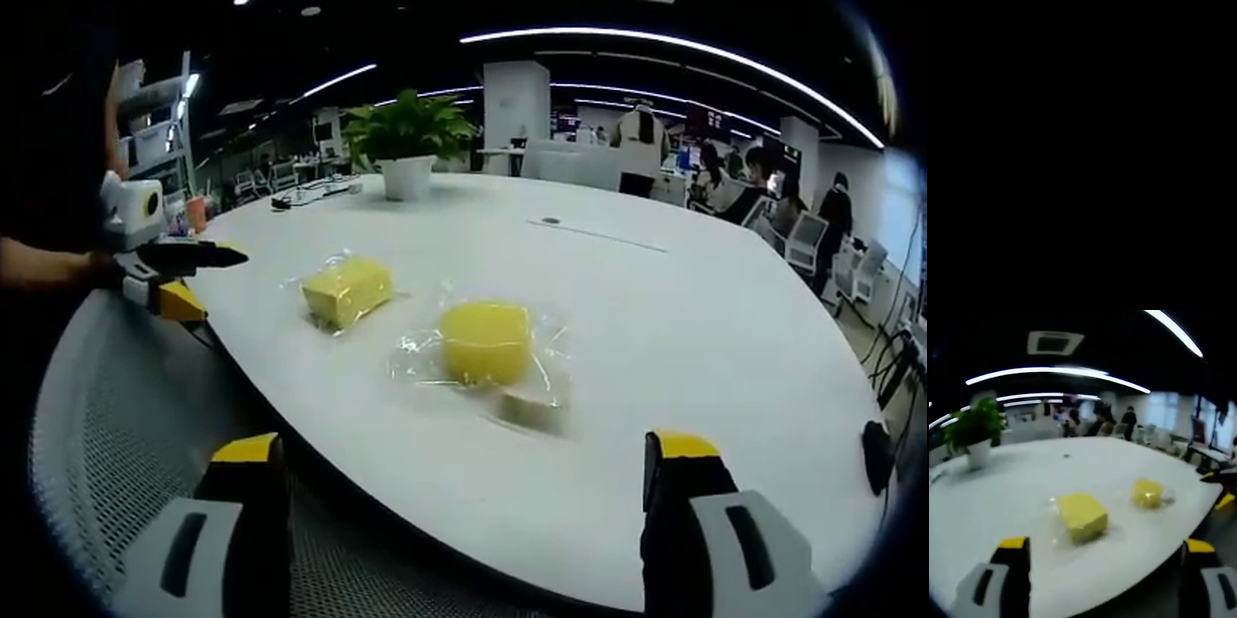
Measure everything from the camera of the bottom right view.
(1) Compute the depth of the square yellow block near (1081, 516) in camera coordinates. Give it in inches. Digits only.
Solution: 8.0
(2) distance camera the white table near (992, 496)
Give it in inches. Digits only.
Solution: 12.4
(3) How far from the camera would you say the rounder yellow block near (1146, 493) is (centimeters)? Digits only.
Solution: 28.7
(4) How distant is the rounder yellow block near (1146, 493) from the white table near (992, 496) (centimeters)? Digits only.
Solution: 41.7
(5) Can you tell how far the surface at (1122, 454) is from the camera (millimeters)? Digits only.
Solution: 727
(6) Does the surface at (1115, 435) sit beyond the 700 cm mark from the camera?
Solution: No.
